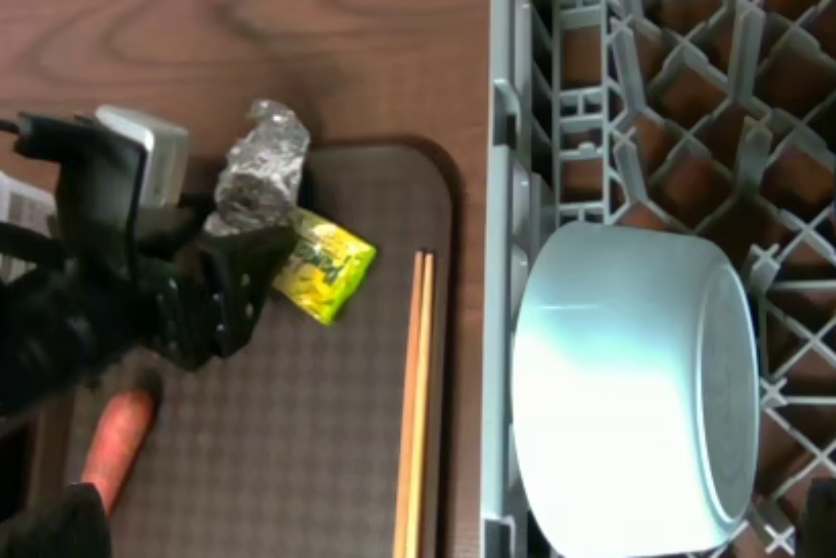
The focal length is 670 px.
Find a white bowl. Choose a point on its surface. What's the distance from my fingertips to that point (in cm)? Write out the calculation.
Where the fingertips would meet: pixel (458, 538), depth: about 9.5 cm
White bowl: pixel (636, 417), depth: about 18.2 cm
Forward = object depth - fingertip depth = 18.2 - 9.5 = 8.7 cm
Right of the fingertips: about 4.9 cm
Down from the fingertips: about -0.1 cm
Distance = sqrt(forward^2 + right^2 + down^2) = sqrt(8.7^2 + 4.9^2 + (-0.1)^2) = 10.0 cm
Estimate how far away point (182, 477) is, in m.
0.430
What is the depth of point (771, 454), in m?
0.321
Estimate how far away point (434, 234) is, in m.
0.399
